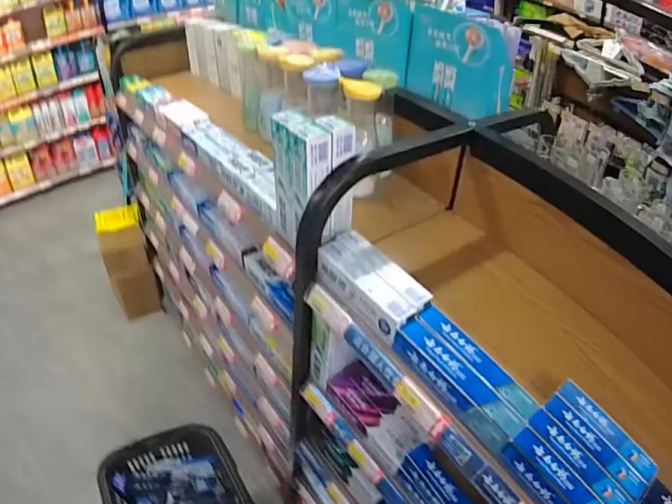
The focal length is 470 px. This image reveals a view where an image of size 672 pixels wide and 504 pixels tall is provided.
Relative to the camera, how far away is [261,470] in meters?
1.571

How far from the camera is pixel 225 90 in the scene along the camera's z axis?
4.504ft

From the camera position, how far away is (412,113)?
2.993 ft

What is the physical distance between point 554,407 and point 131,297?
196.1 cm

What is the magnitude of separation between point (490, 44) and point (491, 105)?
13.2 cm

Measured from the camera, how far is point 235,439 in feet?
5.384

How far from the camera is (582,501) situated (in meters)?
0.422

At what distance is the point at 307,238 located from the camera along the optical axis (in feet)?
2.356

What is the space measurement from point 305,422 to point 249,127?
2.435 feet

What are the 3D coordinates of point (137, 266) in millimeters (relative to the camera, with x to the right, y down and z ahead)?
(-900, 62, 1974)

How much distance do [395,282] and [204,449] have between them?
0.908m

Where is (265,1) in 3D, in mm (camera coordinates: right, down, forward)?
(-170, -739, 1213)

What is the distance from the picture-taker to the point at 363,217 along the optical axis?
38.42 inches

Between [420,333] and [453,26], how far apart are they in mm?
603

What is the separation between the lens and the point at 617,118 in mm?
2024

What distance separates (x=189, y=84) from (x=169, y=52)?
0.142 m

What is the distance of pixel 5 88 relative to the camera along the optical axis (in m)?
2.191

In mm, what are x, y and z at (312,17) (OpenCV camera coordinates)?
(-34, -600, 1082)
